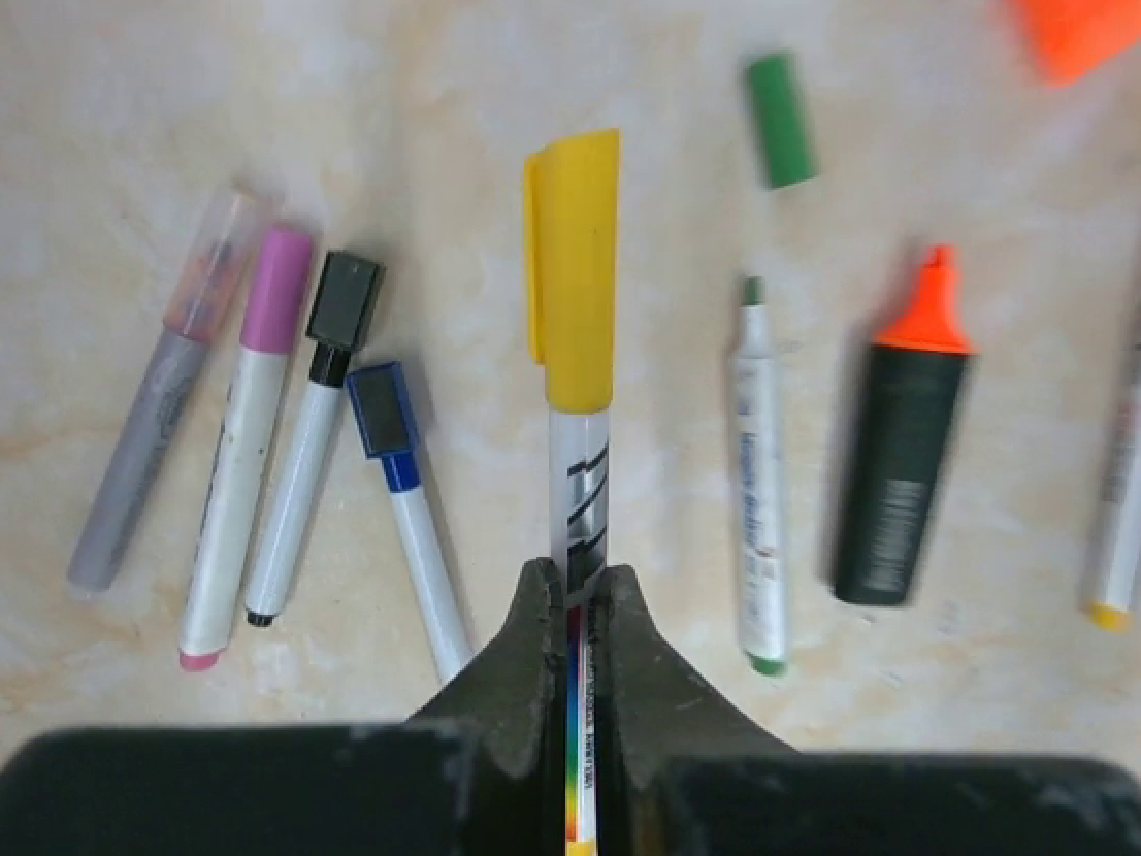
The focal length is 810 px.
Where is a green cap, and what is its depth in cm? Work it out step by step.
Pixel: (772, 91)
Opposite edges: (765, 55), (794, 182)
Size in the image = √((794 - 765)² + (182 - 55)²) = 130 px
Physical size ≈ 3.1 cm
Depth = focal length × physical size / size in the image = 810 × 3.1 / 130 = 19.3 cm
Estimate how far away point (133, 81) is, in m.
0.196
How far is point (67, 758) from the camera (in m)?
0.034
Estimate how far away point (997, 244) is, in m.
0.216
